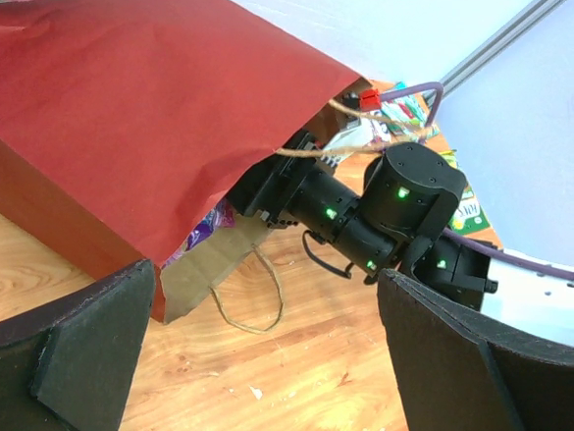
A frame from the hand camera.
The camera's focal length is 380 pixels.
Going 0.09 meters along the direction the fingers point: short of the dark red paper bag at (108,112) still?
Yes
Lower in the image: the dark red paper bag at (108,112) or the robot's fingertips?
The robot's fingertips
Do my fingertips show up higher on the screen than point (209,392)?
Yes
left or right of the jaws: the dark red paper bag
left
